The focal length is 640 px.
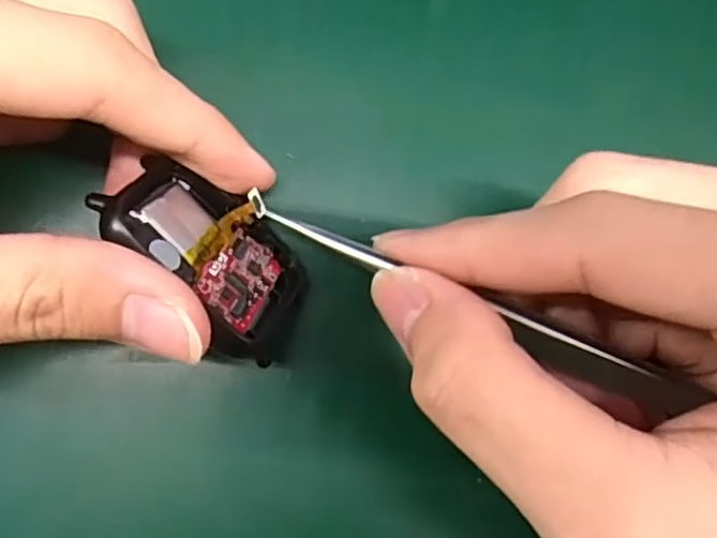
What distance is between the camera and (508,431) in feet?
0.37

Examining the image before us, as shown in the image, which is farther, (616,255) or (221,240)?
(221,240)

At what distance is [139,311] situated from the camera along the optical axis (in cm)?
11.8

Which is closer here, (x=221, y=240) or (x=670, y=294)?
(x=670, y=294)

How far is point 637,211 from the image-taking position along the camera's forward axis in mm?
108

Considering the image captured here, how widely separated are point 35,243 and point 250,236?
52 millimetres

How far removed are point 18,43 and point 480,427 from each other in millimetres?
102

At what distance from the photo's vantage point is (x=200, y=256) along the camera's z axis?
0.460 ft

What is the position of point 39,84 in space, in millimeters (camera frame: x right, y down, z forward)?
(-55, -32, 110)

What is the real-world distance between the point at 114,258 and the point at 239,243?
0.04 meters

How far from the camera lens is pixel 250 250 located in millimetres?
153

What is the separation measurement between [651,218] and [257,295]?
8.3cm

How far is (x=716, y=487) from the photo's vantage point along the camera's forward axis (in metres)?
0.10

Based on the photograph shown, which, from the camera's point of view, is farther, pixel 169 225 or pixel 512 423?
pixel 169 225

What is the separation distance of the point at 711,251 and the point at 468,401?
0.05 m

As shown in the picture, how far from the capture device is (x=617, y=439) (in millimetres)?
109

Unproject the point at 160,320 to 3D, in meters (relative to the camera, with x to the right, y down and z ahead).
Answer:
(-0.036, 0.009, 0.118)

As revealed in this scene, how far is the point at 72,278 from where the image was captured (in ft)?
0.38

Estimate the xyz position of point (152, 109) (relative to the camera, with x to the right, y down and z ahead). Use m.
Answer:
(-0.040, -0.031, 0.126)

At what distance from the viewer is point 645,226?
0.351 ft
